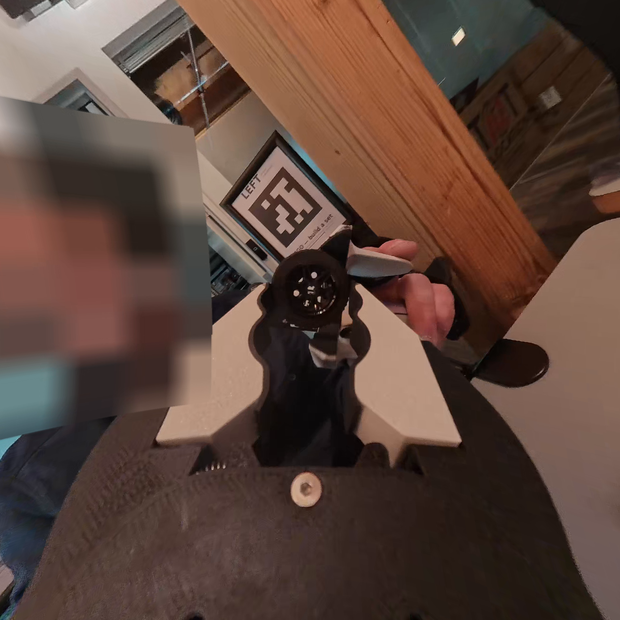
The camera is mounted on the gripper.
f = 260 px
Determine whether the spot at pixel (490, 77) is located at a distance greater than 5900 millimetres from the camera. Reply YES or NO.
NO.
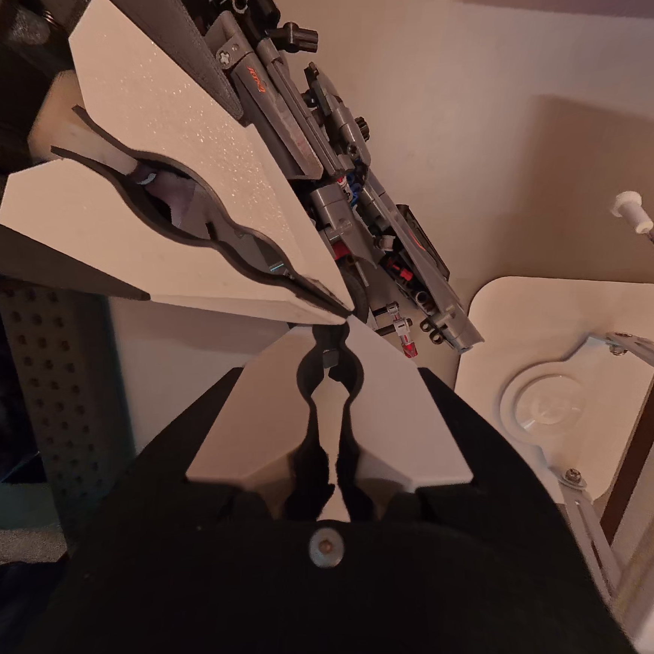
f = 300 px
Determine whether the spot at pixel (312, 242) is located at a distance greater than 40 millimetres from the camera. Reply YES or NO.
YES.
